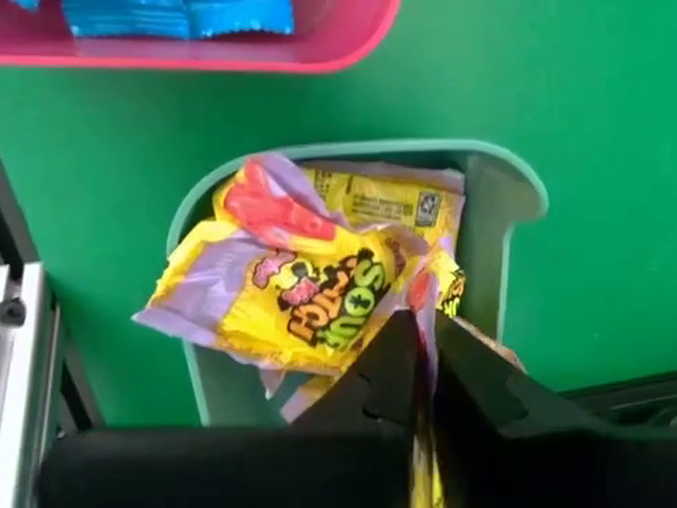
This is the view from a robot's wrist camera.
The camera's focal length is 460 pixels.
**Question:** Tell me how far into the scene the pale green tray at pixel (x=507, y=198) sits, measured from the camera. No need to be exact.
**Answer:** 14 centimeters

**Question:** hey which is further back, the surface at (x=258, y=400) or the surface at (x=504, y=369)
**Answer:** the surface at (x=258, y=400)

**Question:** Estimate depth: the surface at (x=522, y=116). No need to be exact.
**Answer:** 17 centimeters

